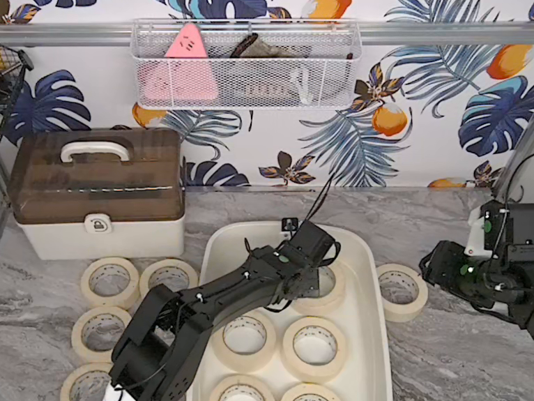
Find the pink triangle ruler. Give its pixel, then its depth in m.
(184, 74), 0.885 m
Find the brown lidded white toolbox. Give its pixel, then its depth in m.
(84, 195), 0.984 m
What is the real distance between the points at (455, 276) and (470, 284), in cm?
3.5
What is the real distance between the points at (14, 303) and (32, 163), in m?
0.280
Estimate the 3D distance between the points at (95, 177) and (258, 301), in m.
0.424
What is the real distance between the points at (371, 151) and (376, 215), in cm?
14.5
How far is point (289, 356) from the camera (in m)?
0.927
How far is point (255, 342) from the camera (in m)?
0.978
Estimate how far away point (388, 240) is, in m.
1.140
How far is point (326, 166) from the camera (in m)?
1.213
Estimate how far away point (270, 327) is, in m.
0.970
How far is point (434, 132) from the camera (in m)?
1.138
